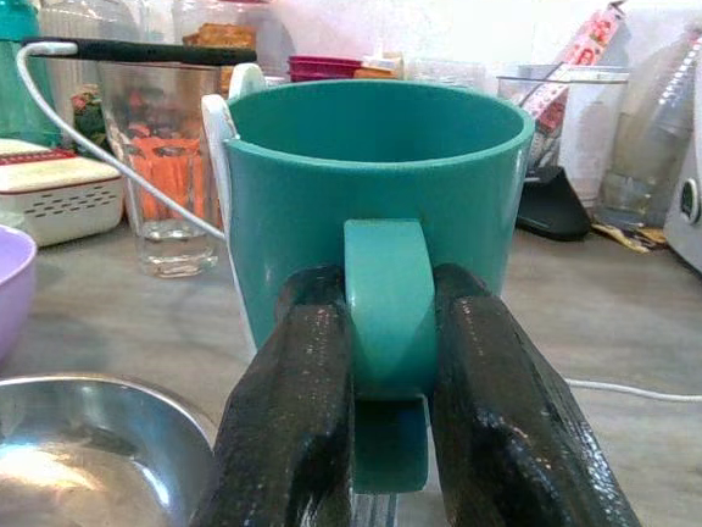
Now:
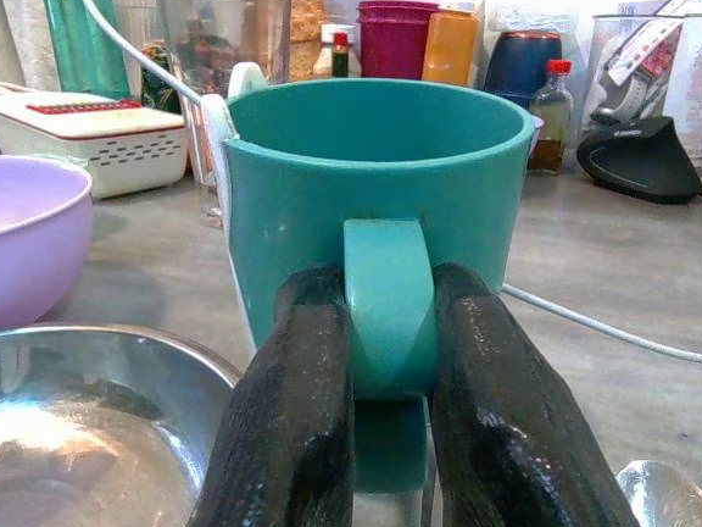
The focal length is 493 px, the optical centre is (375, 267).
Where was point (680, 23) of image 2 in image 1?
[567, 87]
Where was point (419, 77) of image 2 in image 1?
hidden
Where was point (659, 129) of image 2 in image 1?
[554, 177]
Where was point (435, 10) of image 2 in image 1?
[359, 67]
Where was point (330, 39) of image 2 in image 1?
hidden
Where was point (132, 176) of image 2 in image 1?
[66, 226]
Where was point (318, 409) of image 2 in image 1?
on the gripper
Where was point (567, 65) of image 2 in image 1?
hidden
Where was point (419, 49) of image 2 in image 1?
hidden
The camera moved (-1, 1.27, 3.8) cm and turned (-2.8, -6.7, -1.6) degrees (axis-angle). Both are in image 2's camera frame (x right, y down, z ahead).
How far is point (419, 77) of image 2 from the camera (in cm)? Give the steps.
Same point in image 1: hidden, so can't triangulate
Depth: about 55.2 cm
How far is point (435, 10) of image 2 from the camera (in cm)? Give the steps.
Same point in image 1: (359, 67)
Lens distortion: small
Without the rotation = (359, 67) rotated by (2.8, 6.7, 1.6) degrees = (423, 38)
Parallax in y = 38 - 10 = 28 px
Pixels from centre = 38 - 267 = -229 px
Depth = (focal length * move down - pixels from centre * move ahead) / parallax = (493 * 1.27 - (-229) * 3.8) / 28 = (626.11 - (-870.2)) / 28 = 1496.31 / 28 = 53.4 cm
